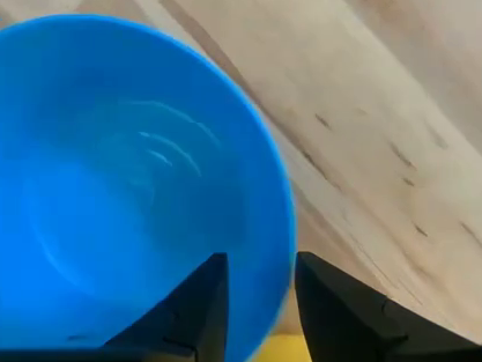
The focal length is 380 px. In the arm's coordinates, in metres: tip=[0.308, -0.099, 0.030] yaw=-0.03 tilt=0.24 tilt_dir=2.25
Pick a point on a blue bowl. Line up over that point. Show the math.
Blue bowl: pixel (91, 167)
Going straight down, the gripper lands at: (275, 228)
Gap right in the picture ≈ -0.071 m
Gap up in the picture ≈ 0.025 m
Picture right, in the arm's axes = (cos(yaw), sin(yaw)) = (cos(-0.03), sin(-0.03)) = (1.000, -0.030)
Picture up, in the arm's axes = (-sin(yaw), cos(yaw)) = (0.030, 1.000)
Move = gap right × picture right + gap up × picture up = -0.071 × (1.000, -0.030) + 0.025 × (0.030, 1.000) = (-0.070, 0.027) m
Target = tip + move = (0.308, -0.099) + (-0.070, 0.027) = (0.238, -0.072) m
Distance to move = √((-0.070)² + 0.027²) = 0.075 m
Lined up already (within 0.02 m)? 0.075 ≥ 0.02, so no
